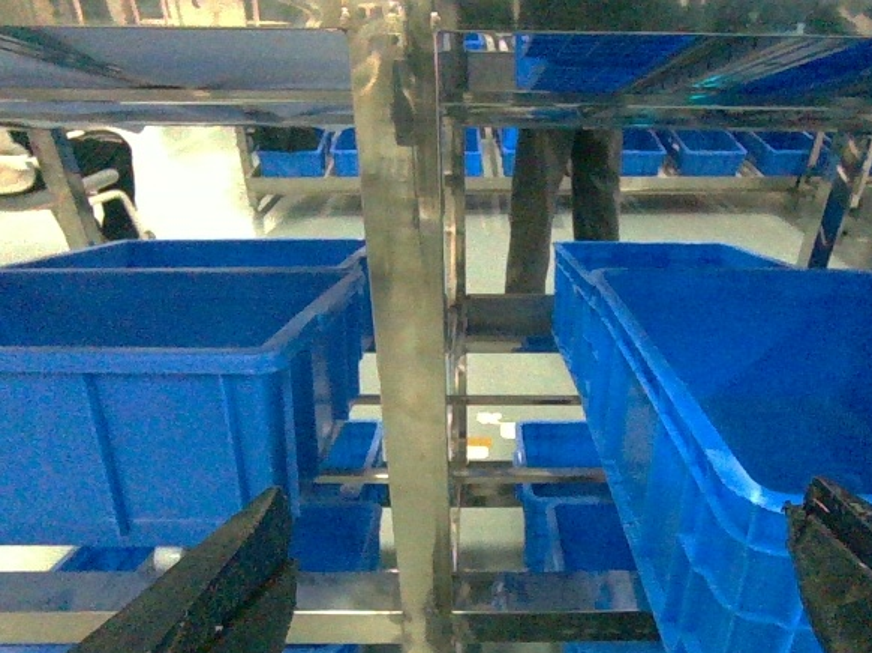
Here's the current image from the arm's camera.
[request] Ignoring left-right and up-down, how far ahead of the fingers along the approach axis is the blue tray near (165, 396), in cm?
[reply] roughly 30.2 centimetres
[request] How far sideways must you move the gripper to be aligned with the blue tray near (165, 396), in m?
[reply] left: 0.248 metres
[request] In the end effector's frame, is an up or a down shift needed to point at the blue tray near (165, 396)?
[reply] down
